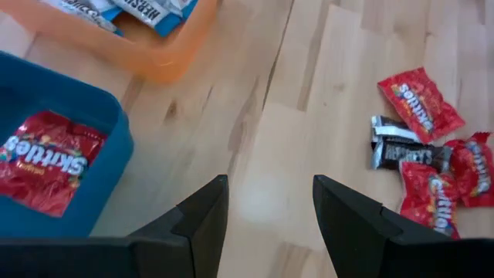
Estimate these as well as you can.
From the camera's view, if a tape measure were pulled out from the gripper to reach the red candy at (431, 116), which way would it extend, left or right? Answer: right
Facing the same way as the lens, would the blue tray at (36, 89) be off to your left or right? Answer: left
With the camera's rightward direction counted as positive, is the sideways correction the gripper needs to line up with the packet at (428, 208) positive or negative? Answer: positive
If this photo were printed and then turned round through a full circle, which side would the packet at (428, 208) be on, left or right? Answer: right
